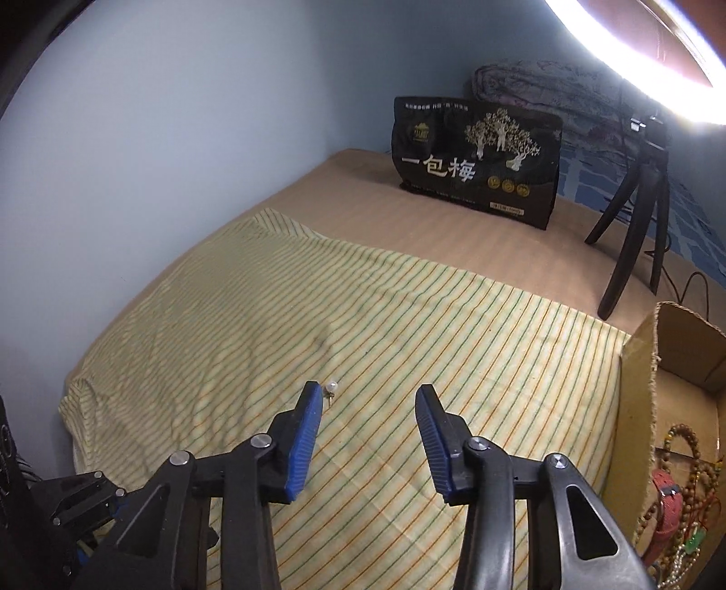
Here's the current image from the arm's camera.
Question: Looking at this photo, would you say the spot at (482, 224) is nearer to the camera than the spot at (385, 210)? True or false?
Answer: true

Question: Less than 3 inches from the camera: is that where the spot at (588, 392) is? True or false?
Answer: false

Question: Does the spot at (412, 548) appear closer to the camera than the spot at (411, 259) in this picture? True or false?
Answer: true

